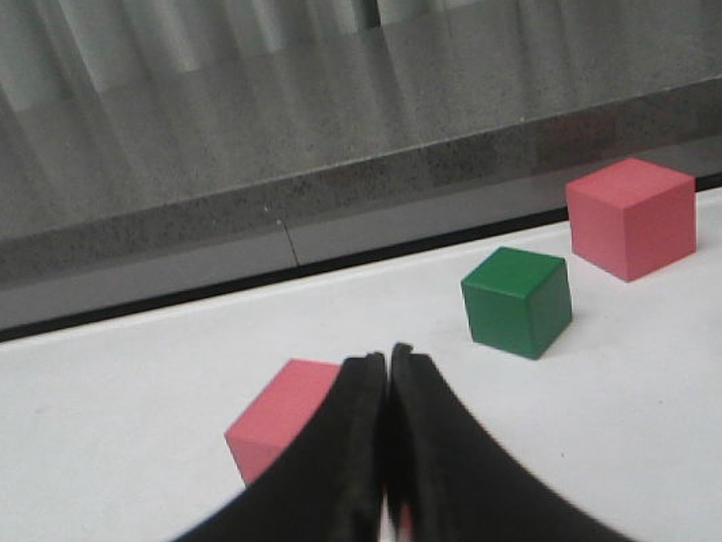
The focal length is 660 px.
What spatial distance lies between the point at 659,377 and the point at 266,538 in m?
0.362

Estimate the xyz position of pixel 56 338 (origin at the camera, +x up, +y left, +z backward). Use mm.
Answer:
(-58, 265, -596)

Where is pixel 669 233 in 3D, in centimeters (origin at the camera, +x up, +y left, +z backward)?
(2.6, -21.4, -45.4)

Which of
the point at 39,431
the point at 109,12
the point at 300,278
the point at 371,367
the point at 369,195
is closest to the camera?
the point at 371,367

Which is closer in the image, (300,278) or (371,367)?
(371,367)

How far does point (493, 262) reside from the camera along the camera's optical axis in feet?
1.417

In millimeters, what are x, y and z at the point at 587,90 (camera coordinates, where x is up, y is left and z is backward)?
(149, -186, -536)

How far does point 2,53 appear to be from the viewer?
1110mm

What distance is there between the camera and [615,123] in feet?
1.670

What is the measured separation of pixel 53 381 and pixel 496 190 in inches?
15.16

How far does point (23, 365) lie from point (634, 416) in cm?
47.6

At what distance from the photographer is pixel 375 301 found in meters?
0.523

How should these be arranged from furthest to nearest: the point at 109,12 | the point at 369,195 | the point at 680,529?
the point at 109,12 > the point at 369,195 > the point at 680,529

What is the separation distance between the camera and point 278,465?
0.270ft

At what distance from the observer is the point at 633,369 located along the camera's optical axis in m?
0.388

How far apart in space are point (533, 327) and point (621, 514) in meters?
0.121

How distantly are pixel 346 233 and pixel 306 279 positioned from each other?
0.174ft

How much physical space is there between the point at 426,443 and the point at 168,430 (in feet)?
1.303

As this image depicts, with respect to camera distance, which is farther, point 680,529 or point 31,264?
point 31,264

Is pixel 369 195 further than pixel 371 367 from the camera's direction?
Yes

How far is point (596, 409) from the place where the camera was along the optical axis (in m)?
0.370

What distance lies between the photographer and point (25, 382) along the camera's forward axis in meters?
0.546

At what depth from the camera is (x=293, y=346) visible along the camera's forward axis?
499 mm
